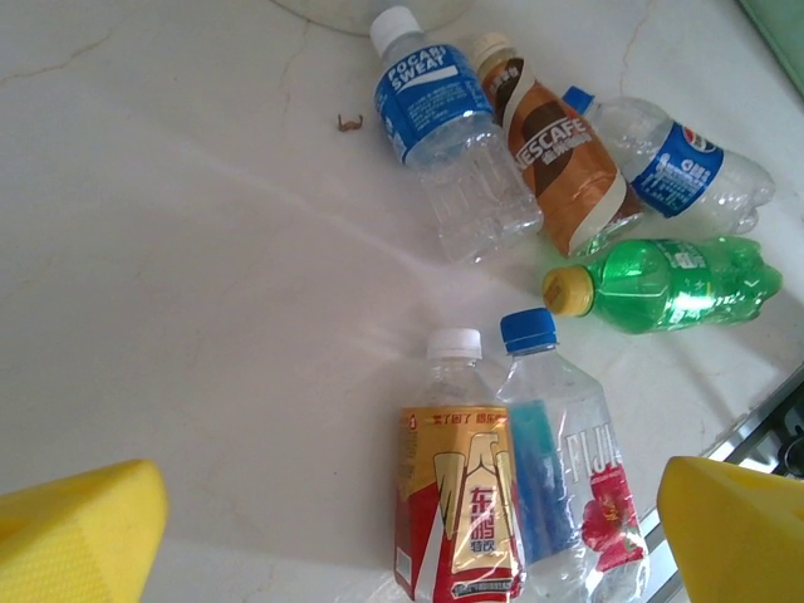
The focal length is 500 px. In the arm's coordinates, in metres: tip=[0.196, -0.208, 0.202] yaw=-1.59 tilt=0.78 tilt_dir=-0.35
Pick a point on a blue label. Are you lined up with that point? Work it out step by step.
Blue label: pixel (431, 88)
Going straight down, the gripper lands at: (306, 458)
Offset right in the picture ≈ 0.053 m
Offset up in the picture ≈ 0.198 m
Picture right, in the arm's axes = (cos(yaw), sin(yaw)) = (cos(-1.59), sin(-1.59)) = (-0.019, -1.000)
Picture up, in the arm's axes = (-sin(yaw), cos(yaw)) = (1.000, -0.019)
Move = offset right · picture right + offset up · picture up = 0.053 · (-0.019, -1.000) + 0.198 · (1.000, -0.019) = (0.197, -0.057) m
Goal = tip + move = (0.196, -0.208) + (0.197, -0.057) = (0.393, -0.265) m
Length of the move = √(0.197² + (-0.057)²) = 0.205 m
Lined up (within 0.02 m)? 0.205 ≥ 0.02, so no
